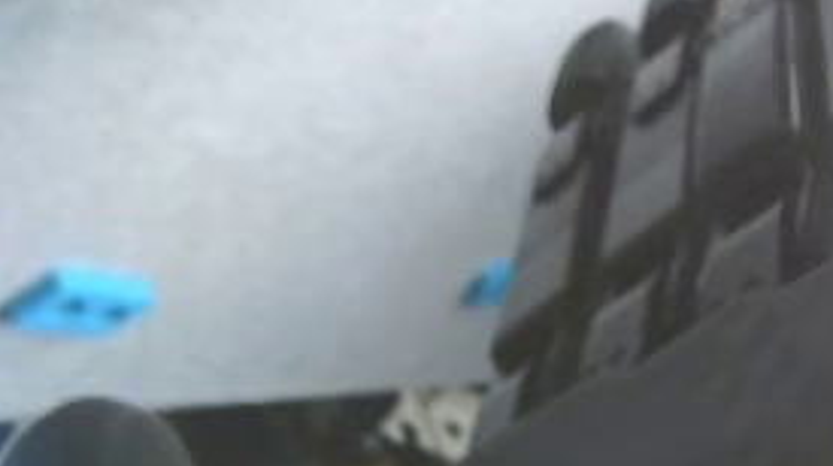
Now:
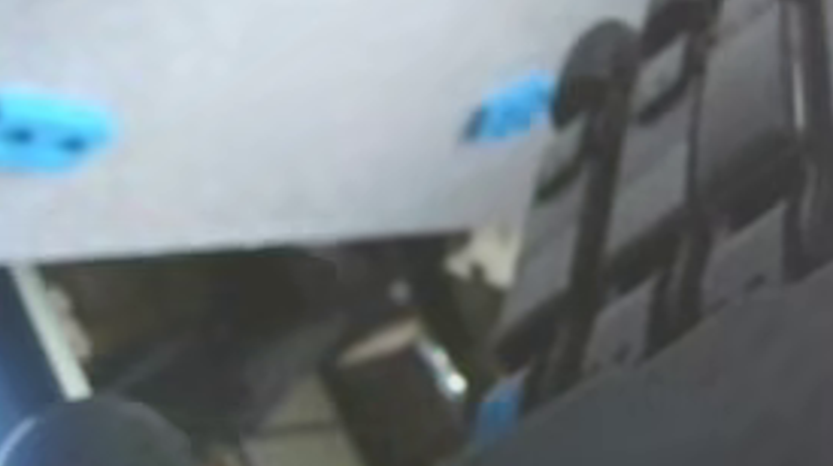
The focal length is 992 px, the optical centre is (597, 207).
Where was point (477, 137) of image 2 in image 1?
[473, 302]
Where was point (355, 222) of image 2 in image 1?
[353, 379]
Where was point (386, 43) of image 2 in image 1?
[402, 223]
